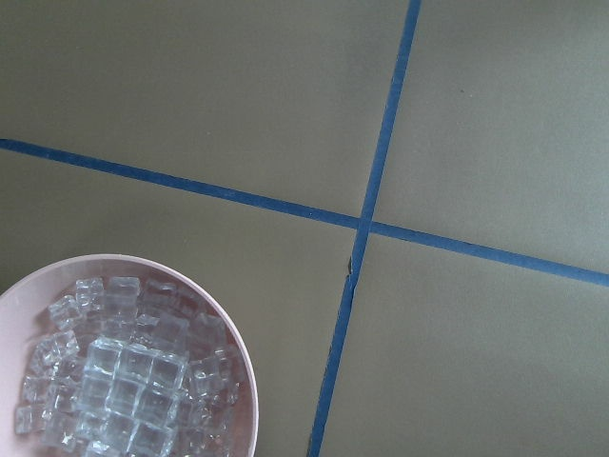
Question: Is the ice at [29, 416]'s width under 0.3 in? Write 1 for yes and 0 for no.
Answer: 0

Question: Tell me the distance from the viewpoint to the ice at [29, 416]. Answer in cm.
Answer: About 32.5 cm.

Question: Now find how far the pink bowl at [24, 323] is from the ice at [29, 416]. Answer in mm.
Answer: About 71 mm.

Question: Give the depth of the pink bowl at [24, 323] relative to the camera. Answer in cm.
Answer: About 31.9 cm.

